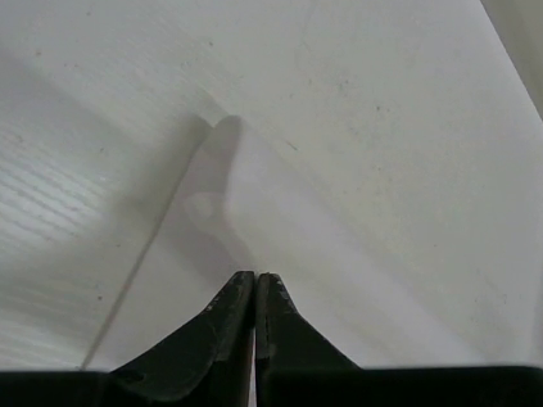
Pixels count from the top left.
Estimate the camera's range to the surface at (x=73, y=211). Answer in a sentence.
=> The estimated depth of the surface at (x=73, y=211) from the camera is 206 millimetres.
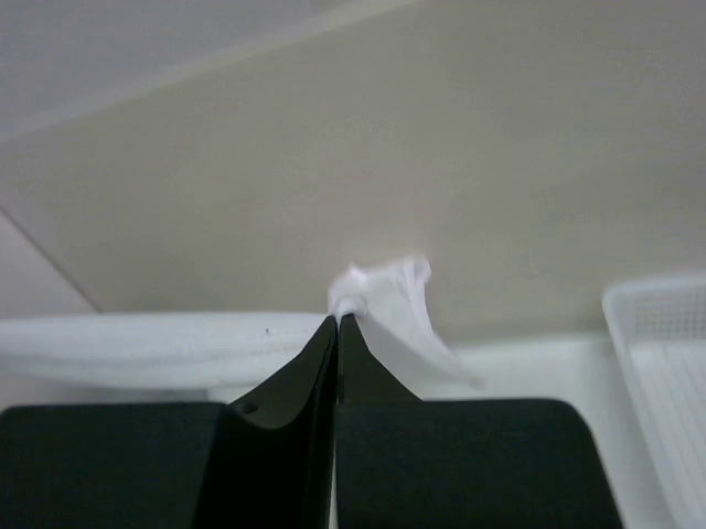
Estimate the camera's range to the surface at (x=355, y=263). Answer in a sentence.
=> The estimated depth of the surface at (x=355, y=263) from the camera is 686 millimetres.
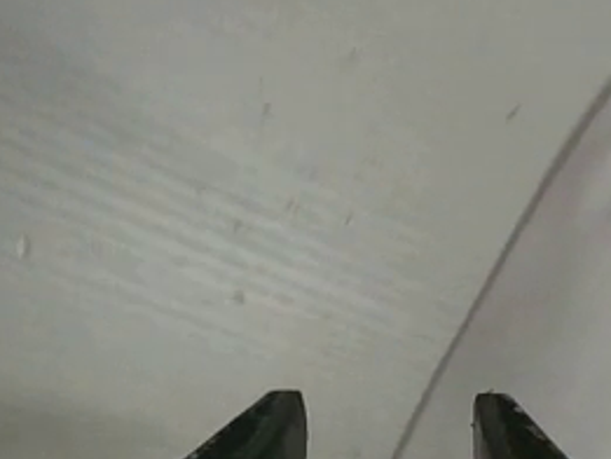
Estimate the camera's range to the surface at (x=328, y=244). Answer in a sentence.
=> The estimated depth of the surface at (x=328, y=244) from the camera is 231 millimetres.
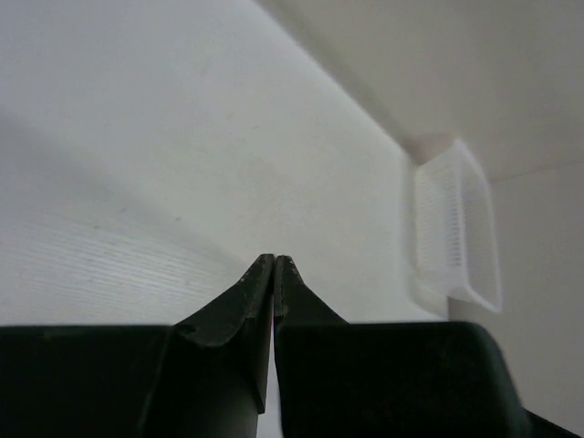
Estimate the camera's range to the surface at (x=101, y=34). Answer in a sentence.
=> The estimated depth of the surface at (x=101, y=34) from the camera is 337 millimetres.
